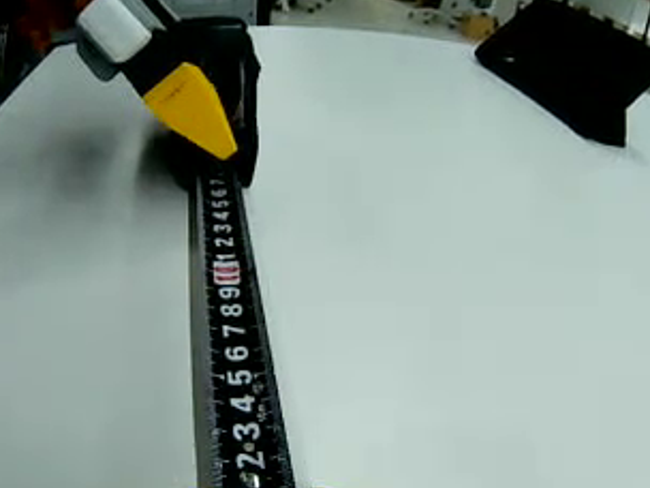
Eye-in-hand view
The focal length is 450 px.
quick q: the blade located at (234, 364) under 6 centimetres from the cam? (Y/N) N.
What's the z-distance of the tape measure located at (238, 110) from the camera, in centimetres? Approximately 22.9 centimetres.
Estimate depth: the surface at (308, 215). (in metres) Approximately 0.237 metres.
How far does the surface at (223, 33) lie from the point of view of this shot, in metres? Approximately 0.221 metres.
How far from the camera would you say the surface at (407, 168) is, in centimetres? Approximately 29.0 centimetres.
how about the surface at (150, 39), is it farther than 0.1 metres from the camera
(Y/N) Y.
